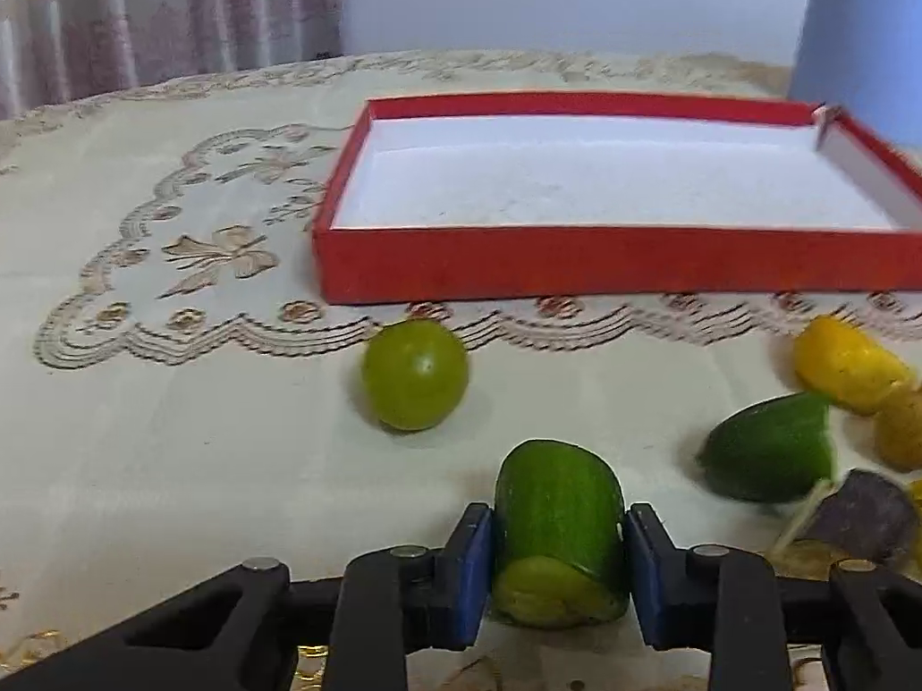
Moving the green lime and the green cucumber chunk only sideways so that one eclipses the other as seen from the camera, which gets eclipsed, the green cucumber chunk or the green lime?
the green lime
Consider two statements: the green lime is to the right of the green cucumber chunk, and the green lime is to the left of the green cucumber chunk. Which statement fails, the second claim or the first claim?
the first claim
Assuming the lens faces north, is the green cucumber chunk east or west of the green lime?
east
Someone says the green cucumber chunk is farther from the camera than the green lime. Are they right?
no
